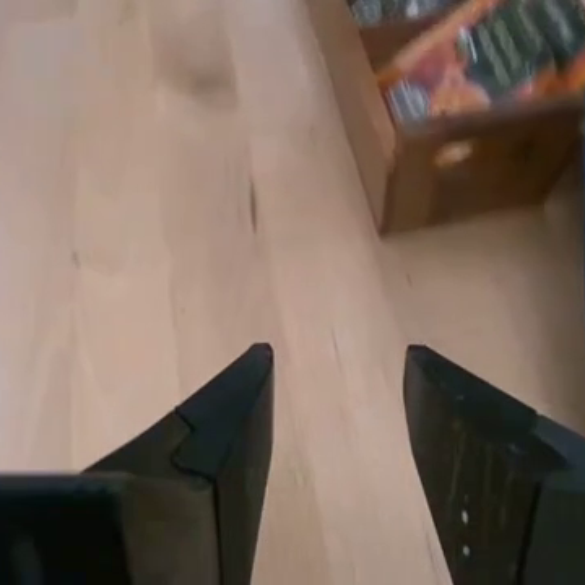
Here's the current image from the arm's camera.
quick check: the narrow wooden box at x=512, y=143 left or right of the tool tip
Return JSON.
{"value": "right"}
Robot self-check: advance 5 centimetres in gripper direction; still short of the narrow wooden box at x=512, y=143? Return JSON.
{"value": true}
